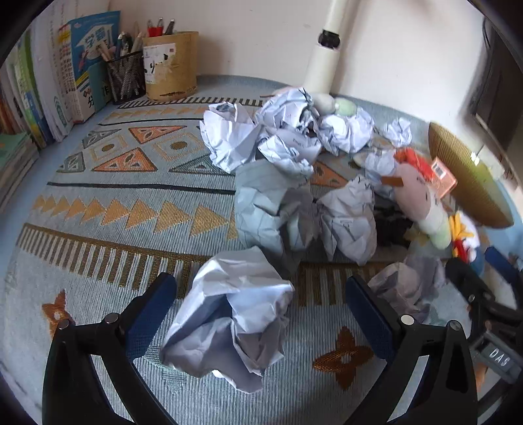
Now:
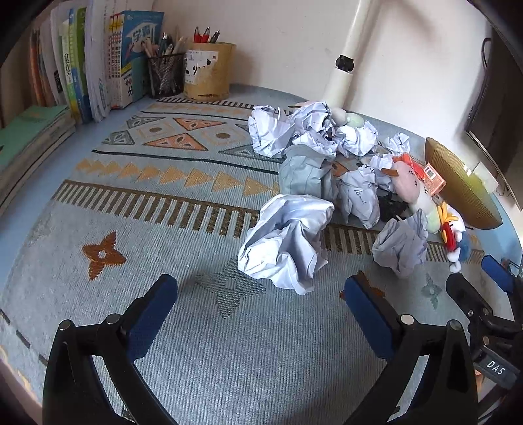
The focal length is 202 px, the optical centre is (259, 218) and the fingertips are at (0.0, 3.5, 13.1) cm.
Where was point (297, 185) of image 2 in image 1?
[249, 232]
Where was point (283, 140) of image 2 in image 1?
[243, 148]
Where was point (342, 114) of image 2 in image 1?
[328, 100]
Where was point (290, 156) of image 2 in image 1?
[239, 185]
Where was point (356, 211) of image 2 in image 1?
[342, 250]
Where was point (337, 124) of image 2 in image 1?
[322, 113]
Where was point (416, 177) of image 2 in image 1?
[425, 183]
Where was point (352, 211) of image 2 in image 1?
[338, 248]
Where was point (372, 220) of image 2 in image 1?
[366, 257]
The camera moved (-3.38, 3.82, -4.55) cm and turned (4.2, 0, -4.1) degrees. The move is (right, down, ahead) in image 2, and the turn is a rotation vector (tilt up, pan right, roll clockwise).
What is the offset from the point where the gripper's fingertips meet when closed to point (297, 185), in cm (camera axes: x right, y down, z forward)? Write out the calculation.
In image 1: (249, 232)
Lens distortion: small
With the camera's turn undone = (249, 232) rotated by (-4.2, 0, 4.1) degrees = (247, 246)
Disparity in y = 246 - 185 = 61 px
Pixels from centre = 246 - 218 = 28 px
Depth = (focal length * move down - pixels from centre * move ahead) / disparity = (202 * 3.82 - 28 * (-4.55)) / 61 = (771.64 - (-127.4)) / 61 = 899.04 / 61 = 14.7 cm
Right of the camera ≈ 2.9 cm
Down from the camera ≈ -2.5 cm
Offset = (right, down, depth) - fingertips = (2.9, -2.5, 14.7) - (0.0, 3.5, 13.1) = (2.9, -6.0, 1.6) cm
Would the fingertips close on that exact spot? no
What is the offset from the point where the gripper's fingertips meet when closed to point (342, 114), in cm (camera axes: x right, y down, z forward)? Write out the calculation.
In image 1: (328, 100)
Lens distortion: too large to triangulate
Depth ≈ 25.9 cm
Right of the camera ≈ 12.7 cm
Down from the camera ≈ -15.9 cm
Offset = (right, down, depth) - fingertips = (12.7, -15.9, 25.9) - (0.0, 3.5, 13.1) = (12.7, -19.4, 12.8) cm
Would the fingertips close on that exact spot? no
